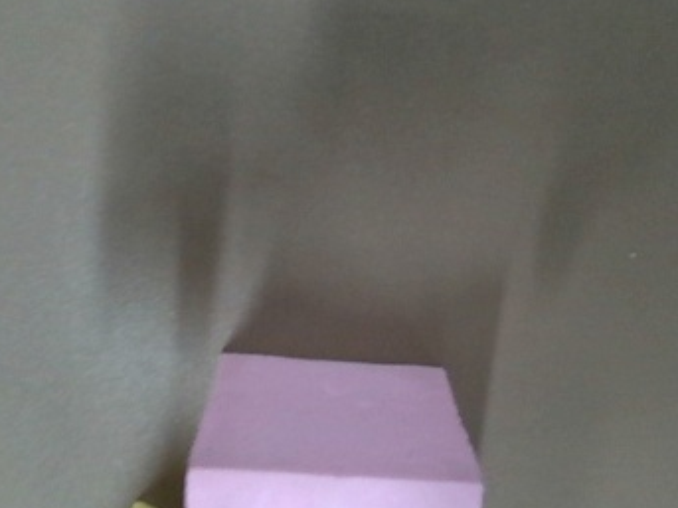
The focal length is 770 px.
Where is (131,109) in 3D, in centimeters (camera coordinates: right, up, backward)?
(-5.3, 3.7, -19.5)

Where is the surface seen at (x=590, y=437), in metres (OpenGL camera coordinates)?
(0.074, -0.054, -0.224)

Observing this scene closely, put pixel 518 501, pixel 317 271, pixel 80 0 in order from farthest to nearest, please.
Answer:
pixel 518 501, pixel 317 271, pixel 80 0

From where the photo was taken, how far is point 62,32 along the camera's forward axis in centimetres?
19.0

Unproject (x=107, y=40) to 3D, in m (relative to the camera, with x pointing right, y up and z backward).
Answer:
(-0.057, 0.053, -0.191)

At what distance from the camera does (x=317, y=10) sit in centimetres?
19.1

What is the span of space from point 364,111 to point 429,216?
33 mm

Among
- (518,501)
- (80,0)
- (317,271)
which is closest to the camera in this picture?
(80,0)

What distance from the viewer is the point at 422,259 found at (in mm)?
209

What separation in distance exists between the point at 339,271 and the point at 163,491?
8.5 cm

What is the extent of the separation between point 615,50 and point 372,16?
2.46 inches

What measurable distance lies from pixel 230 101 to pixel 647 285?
12.4cm

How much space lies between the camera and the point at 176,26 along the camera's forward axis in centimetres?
19.0

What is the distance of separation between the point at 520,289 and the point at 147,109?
11.1 centimetres

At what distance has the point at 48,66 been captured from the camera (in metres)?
0.192

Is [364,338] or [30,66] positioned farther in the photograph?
[364,338]

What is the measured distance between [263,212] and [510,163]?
6.6 cm

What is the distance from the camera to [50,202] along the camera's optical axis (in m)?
0.201

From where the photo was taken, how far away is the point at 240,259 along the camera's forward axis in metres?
0.207

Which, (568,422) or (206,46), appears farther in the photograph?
(568,422)

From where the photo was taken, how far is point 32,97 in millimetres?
194

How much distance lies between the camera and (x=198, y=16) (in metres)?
0.190

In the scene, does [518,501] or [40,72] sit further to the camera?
[518,501]
